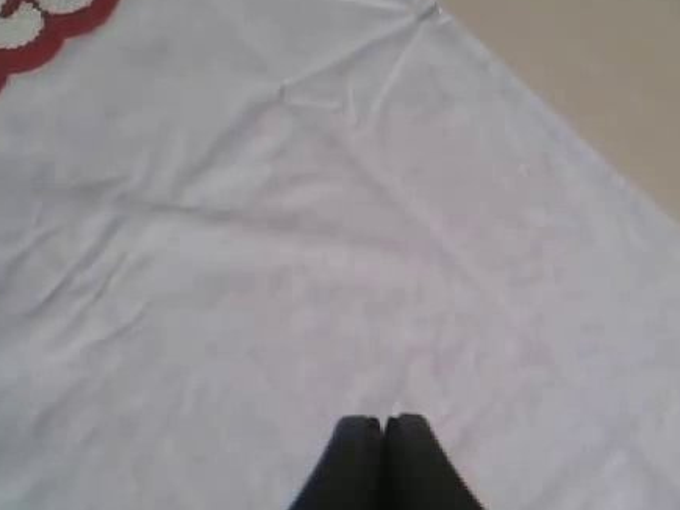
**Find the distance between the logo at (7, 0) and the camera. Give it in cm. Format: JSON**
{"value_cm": 36.9}

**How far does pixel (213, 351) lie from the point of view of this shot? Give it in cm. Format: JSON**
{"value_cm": 34.9}

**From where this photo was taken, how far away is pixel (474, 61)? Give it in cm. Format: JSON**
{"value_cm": 43.1}

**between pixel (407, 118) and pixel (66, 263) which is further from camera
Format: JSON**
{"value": "pixel (407, 118)"}

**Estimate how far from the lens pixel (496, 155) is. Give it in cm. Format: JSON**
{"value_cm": 41.7}

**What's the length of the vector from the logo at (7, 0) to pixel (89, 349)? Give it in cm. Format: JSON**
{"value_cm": 16.8}

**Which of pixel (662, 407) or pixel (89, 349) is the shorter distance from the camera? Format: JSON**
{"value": "pixel (89, 349)"}

